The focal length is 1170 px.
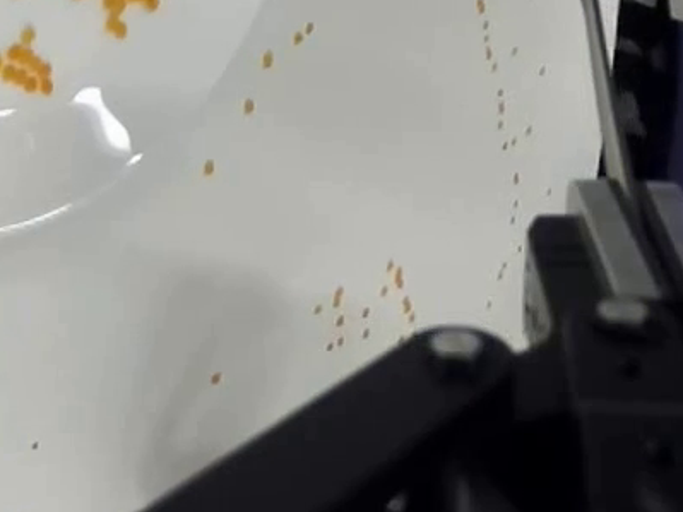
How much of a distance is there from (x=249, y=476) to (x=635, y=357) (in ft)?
0.129

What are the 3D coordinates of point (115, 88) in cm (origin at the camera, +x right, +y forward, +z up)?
(-6.0, 31.2, 4.5)

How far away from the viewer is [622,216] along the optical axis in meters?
0.153

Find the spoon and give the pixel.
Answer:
(589, 7)

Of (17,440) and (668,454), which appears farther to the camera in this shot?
(17,440)

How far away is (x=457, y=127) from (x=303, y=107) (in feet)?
0.454

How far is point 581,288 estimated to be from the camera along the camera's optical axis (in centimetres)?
13.7

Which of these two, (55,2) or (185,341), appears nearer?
(55,2)

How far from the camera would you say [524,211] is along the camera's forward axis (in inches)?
25.61

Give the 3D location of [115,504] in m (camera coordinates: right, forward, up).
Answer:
(-0.073, 0.400, -0.080)

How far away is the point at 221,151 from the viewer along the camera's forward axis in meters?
0.375

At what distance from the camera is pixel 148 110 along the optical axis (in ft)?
1.047

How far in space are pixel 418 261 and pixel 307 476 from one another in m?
0.444

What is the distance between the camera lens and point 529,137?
61.6 cm

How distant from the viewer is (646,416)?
102mm

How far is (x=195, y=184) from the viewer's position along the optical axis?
371 mm

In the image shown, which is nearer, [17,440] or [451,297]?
[17,440]

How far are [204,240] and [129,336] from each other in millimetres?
40
